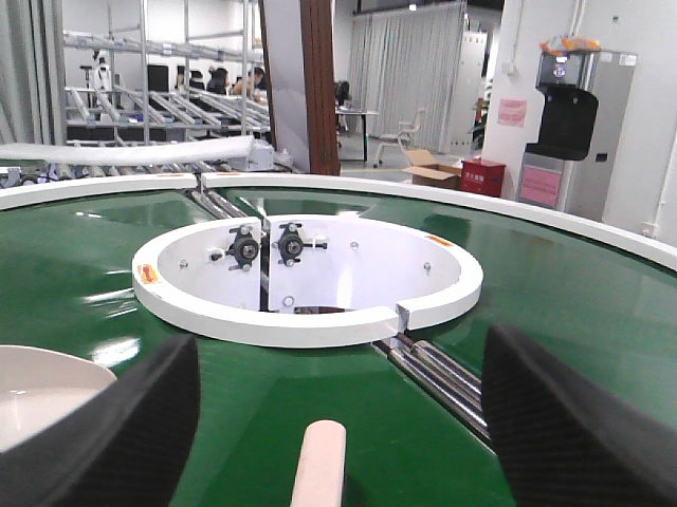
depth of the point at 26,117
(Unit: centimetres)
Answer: 257.1 cm or so.
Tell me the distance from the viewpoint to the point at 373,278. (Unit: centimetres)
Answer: I'd estimate 122.8 cm.
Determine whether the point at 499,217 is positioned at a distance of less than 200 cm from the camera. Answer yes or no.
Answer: Yes
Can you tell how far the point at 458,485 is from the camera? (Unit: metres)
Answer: Roughly 0.498 m.
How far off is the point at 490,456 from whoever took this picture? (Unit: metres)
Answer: 0.540 m, roughly.
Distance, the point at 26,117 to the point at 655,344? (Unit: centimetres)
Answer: Close to 277.4 cm.
